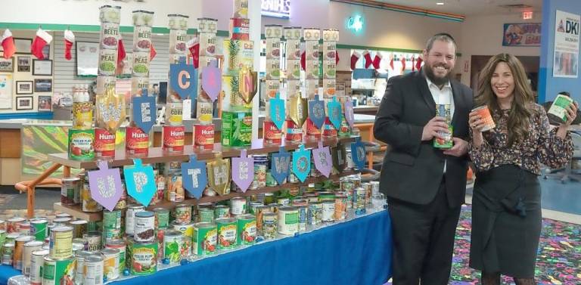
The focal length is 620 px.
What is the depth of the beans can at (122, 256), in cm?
263.1
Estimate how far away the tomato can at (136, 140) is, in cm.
291.6
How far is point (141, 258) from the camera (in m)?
2.639
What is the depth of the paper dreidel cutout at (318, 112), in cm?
387.1
